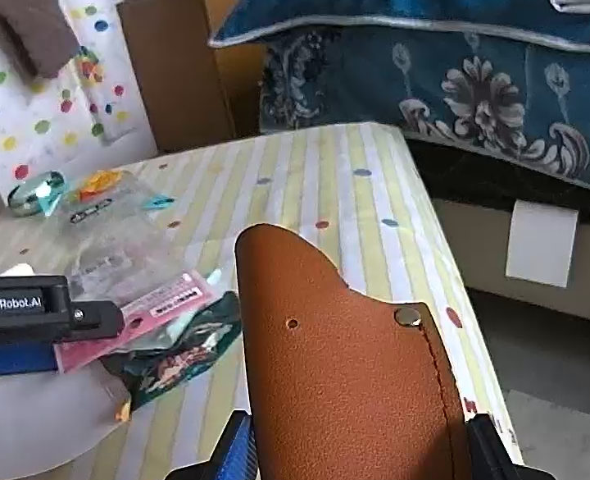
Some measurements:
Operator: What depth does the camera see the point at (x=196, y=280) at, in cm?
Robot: The depth of the point at (x=196, y=280) is 28.0 cm.
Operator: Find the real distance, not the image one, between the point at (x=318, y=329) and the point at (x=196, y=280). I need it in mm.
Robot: The segment joining the point at (x=318, y=329) and the point at (x=196, y=280) has a length of 167 mm.
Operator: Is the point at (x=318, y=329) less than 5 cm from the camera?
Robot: No
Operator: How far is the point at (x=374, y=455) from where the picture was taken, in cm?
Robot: The camera sees the point at (x=374, y=455) at a depth of 10.2 cm.
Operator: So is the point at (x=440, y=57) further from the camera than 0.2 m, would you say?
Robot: Yes
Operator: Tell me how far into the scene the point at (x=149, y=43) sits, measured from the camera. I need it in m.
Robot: Seen from the camera, the point at (x=149, y=43) lies at a depth of 1.558 m.
